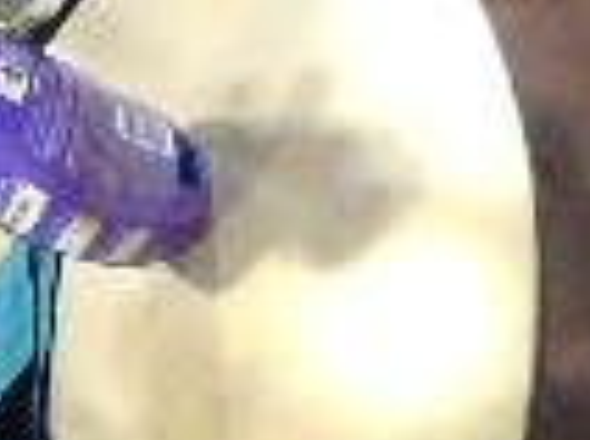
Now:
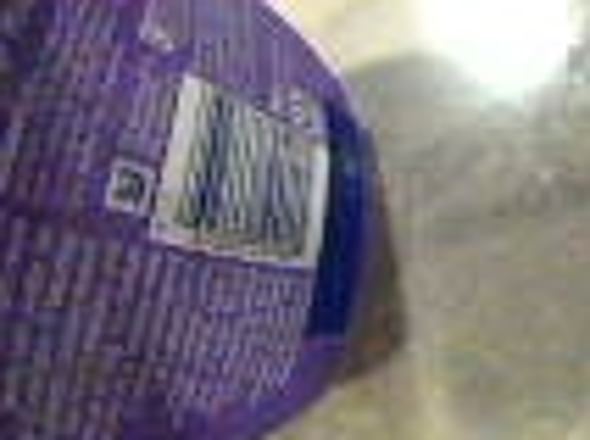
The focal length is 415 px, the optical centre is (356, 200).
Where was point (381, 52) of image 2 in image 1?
[147, 90]
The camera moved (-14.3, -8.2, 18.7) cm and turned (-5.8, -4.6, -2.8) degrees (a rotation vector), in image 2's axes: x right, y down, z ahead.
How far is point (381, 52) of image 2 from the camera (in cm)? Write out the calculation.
In image 1: (147, 90)
Lens distortion: too large to triangulate
Depth: about 11.8 cm
